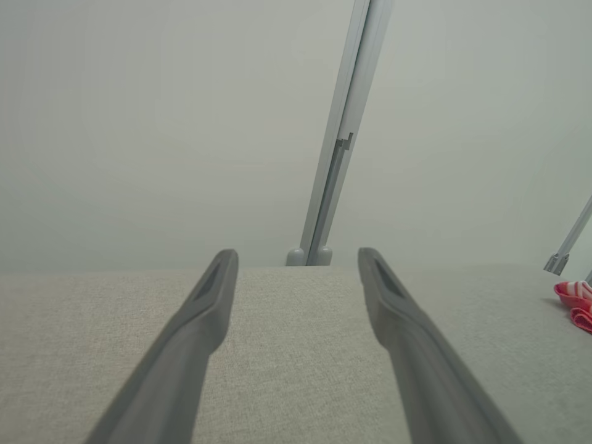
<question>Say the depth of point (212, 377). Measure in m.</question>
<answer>0.191 m</answer>
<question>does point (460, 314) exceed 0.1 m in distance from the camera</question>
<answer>yes</answer>
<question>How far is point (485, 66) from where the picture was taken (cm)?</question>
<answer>63.8 cm</answer>
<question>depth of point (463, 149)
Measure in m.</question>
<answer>0.716 m</answer>
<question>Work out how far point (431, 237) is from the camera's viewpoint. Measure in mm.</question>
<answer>808 mm</answer>
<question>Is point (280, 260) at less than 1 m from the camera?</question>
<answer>yes</answer>
